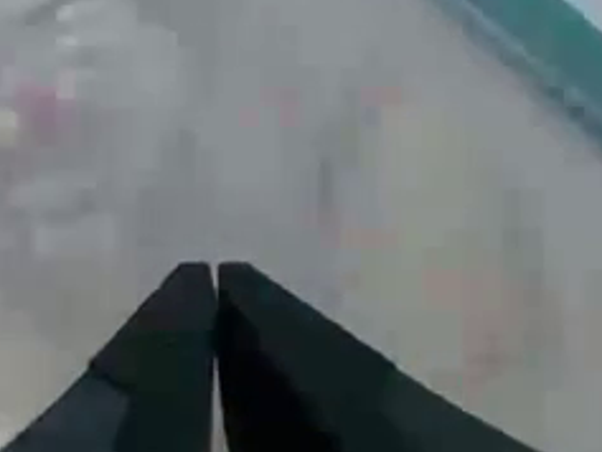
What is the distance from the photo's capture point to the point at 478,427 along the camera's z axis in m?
0.070

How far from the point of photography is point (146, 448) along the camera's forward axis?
0.060 metres

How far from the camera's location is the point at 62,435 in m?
0.061

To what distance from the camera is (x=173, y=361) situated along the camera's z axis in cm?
7.6

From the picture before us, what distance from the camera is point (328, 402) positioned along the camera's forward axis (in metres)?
0.071

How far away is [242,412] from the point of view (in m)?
0.090
